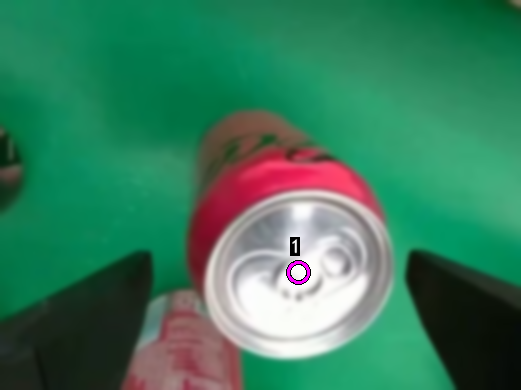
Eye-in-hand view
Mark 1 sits 5mm from the gripper's fingertips.
